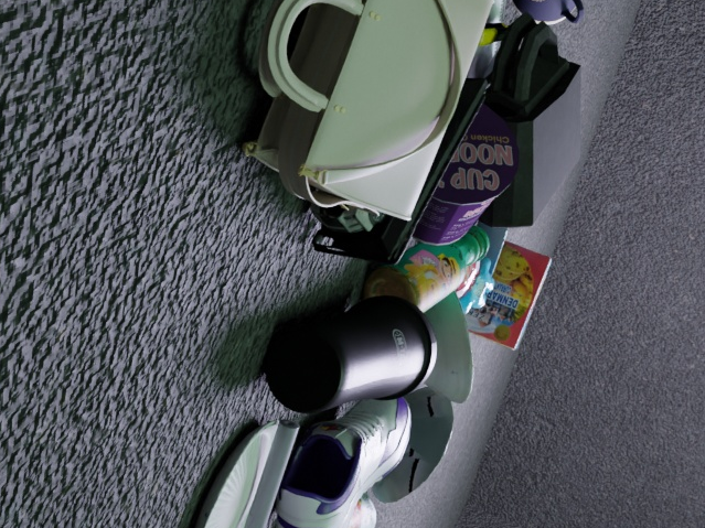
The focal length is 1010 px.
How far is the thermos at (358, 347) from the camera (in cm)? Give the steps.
Edges: (261, 370), (433, 338)
True size parallel to the image plane: about 16.2 cm
Size in pixels = sqrt((433 - 261)^2 + (370 - 338)^2) = 175 px
Depth = focal length * true size / size in pixels = 1010 * 16.2 / 175 = 93.5 cm
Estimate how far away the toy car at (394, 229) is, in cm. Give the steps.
Edges: (312, 245), (483, 104)
True size parallel to the image plane: about 18.2 cm
Size in pixels = sqrt((483 - 312)^2 + (245 - 104)^2) = 222 px
Depth = focal length * true size / size in pixels = 1010 * 18.2 / 222 = 82.8 cm
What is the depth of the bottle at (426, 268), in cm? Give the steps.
Edges: (362, 297), (489, 243)
True size parallel to the image plane: about 15.6 cm
Size in pixels = sqrt((489 - 362)^2 + (297 - 243)^2) = 138 px
Depth = focal length * true size / size in pixels = 1010 * 15.6 / 138 = 114.2 cm
